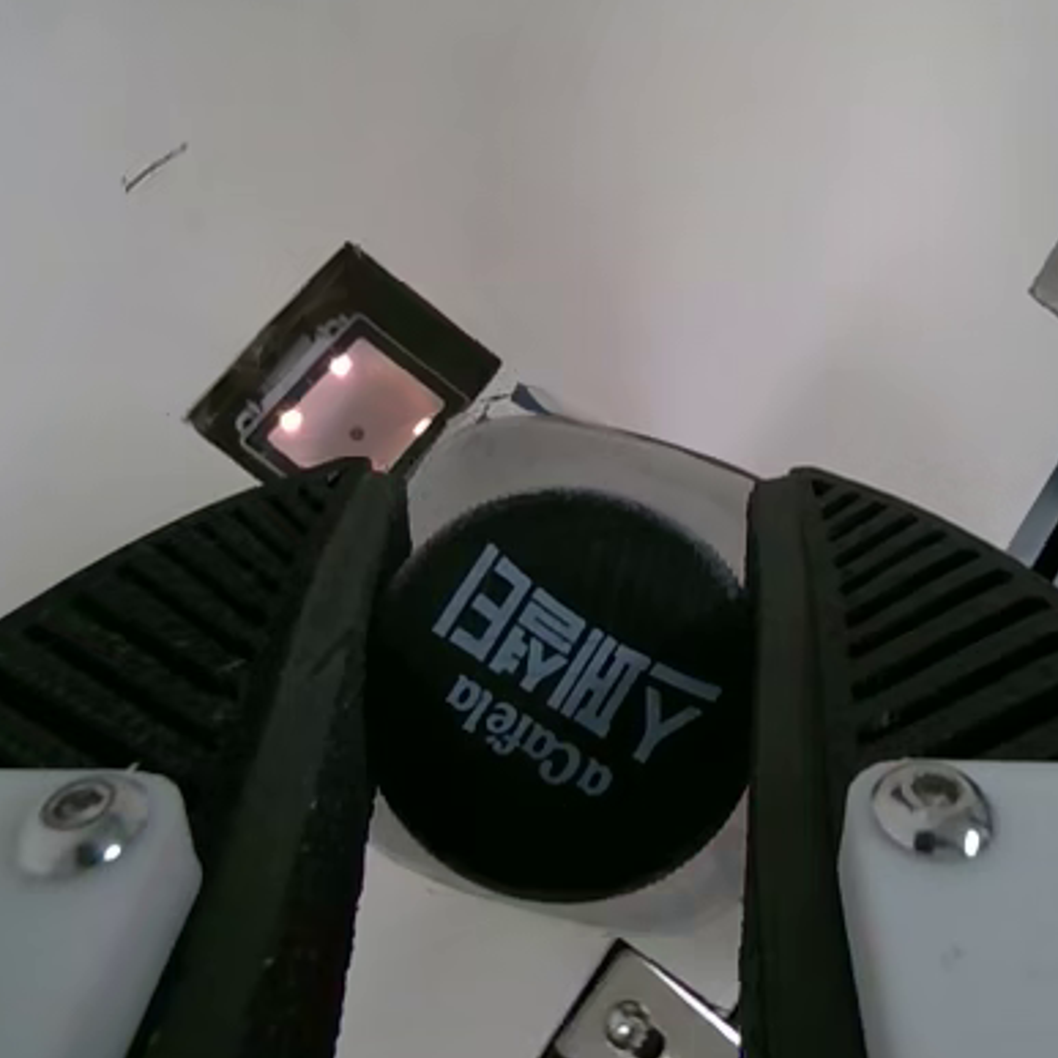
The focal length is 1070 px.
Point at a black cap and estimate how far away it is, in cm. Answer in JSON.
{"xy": [561, 643], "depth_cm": 10.4}
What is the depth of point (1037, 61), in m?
0.38
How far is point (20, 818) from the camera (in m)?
0.07
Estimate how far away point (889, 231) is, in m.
0.36
